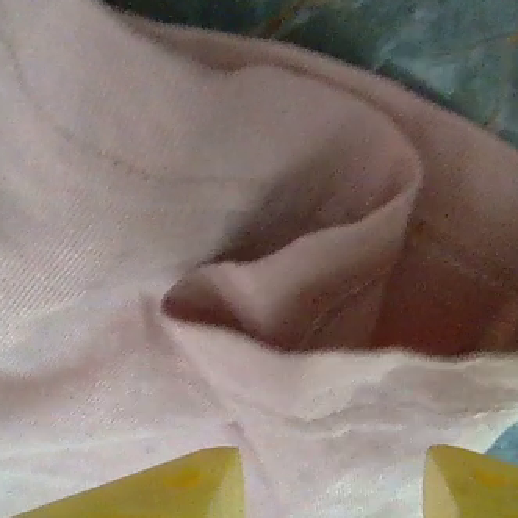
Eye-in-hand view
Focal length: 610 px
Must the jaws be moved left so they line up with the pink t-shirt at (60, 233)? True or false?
true
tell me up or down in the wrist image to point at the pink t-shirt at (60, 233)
up
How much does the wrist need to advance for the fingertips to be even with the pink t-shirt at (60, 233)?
1.2 in
